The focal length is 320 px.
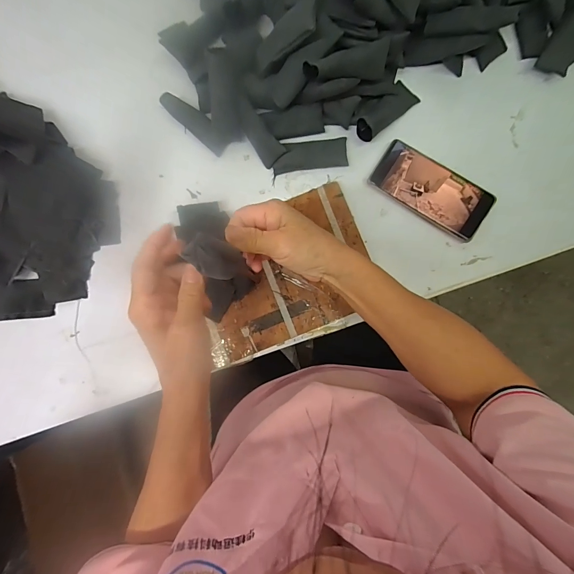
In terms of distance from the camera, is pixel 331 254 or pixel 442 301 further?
pixel 442 301

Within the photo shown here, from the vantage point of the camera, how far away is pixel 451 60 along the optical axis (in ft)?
1.47

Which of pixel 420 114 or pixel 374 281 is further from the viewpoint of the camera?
pixel 420 114

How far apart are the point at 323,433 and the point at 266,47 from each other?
0.45 meters

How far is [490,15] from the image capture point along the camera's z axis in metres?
0.41

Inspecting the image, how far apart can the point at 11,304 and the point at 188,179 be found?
0.30 metres

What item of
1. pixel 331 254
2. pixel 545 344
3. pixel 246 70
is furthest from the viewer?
pixel 545 344

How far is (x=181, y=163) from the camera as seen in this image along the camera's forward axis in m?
0.46

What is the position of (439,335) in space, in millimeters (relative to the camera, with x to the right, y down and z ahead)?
(138, 44, 291)

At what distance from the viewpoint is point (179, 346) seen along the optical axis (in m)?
0.25

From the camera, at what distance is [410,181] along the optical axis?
43.6 centimetres

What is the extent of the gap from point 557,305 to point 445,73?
3.473ft

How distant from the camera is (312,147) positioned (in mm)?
449

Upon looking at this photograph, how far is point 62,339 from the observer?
45.0 centimetres

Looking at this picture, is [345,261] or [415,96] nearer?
[345,261]

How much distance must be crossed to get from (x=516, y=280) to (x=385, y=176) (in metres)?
1.00

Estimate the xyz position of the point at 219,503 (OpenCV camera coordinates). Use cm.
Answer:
(-5.4, 17.4, 25.6)

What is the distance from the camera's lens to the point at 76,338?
0.45 meters

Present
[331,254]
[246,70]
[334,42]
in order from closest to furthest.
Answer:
[331,254]
[334,42]
[246,70]

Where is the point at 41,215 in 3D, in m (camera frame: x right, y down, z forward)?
(-0.327, -0.096, 0.426)

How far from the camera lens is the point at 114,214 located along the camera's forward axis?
454 millimetres

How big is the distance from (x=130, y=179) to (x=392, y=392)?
462 mm

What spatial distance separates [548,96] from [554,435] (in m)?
0.47
